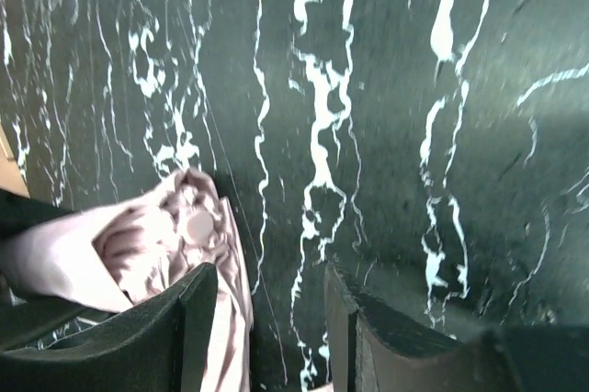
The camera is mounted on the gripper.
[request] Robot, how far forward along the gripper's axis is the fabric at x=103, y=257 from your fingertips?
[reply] 29 mm.
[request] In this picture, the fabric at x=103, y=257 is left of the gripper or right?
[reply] Left.
